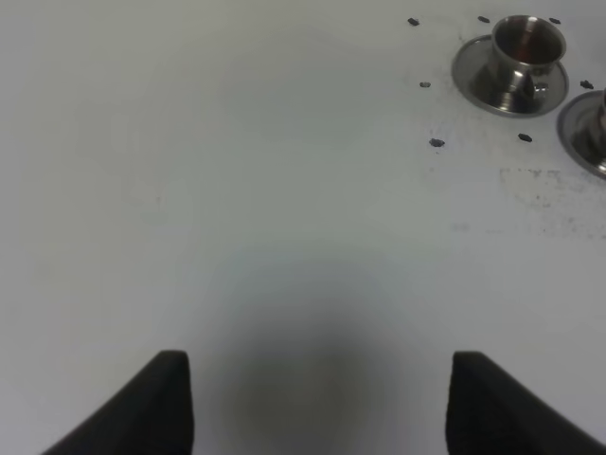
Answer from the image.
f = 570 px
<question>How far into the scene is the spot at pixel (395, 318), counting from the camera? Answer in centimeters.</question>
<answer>35.9 cm, roughly.</answer>
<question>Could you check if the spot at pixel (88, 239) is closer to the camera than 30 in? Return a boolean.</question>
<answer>true</answer>
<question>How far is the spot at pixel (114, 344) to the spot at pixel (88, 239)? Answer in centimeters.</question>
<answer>That's roughly 7.8 cm.</answer>
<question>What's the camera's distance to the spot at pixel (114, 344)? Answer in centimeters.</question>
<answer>Approximately 34.0 cm.</answer>
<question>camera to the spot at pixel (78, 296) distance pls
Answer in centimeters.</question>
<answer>Looks like 35.6 cm.</answer>
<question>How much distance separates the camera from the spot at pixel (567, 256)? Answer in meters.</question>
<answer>The camera is 0.390 m from the spot at pixel (567, 256).</answer>
